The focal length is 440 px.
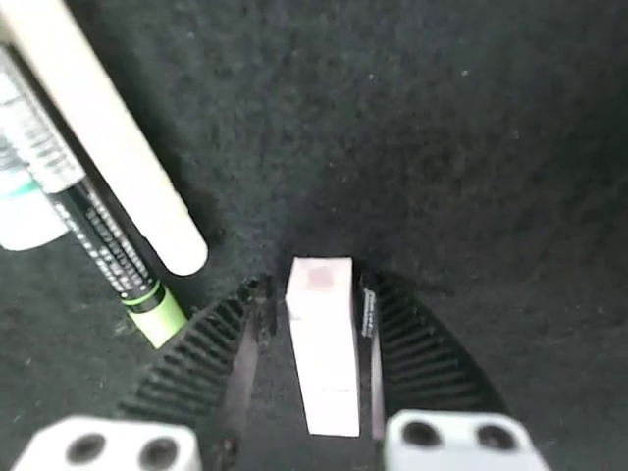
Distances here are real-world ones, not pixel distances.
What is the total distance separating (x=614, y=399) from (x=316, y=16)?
142mm

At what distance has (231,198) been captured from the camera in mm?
114

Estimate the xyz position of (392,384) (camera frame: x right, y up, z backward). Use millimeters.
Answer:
(17, -31, -91)

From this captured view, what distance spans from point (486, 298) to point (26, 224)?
4.79 inches

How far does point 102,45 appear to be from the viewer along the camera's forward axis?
0.10 metres

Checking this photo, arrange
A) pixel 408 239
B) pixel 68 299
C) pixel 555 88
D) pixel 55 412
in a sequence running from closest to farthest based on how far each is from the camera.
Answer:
pixel 555 88 → pixel 408 239 → pixel 68 299 → pixel 55 412

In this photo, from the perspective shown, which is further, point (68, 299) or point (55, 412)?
point (55, 412)

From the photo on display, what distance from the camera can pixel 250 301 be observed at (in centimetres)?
11.6

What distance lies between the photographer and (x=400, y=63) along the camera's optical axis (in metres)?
0.09

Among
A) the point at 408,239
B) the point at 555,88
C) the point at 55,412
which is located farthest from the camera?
the point at 55,412

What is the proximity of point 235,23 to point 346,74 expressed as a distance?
0.081 feet

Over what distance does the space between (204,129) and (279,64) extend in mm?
24

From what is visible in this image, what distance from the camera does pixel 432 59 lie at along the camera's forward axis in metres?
0.09

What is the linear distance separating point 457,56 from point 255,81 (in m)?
0.04

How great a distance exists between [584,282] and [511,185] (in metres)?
0.04

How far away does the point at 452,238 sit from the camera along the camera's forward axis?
0.11 m

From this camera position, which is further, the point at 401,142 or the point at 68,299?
the point at 68,299

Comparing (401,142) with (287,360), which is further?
(287,360)

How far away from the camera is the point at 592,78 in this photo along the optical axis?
0.09 metres

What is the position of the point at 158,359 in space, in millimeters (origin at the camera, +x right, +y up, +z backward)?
(-33, -29, -98)

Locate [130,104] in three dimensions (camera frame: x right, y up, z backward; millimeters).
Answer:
(-41, 29, -103)

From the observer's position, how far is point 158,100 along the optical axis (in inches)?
3.98

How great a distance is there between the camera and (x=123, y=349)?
160 mm
